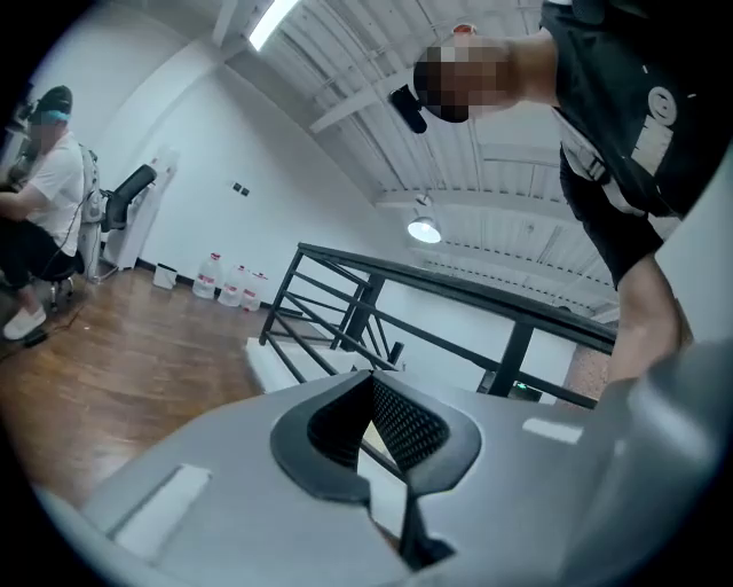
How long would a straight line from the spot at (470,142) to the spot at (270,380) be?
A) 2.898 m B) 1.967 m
A
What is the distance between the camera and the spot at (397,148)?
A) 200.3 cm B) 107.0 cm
A
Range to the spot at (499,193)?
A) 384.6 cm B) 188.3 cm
B
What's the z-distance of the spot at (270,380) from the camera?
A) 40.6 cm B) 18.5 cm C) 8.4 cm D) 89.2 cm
D
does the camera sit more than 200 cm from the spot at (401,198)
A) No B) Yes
B
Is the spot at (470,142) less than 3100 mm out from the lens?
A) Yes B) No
A
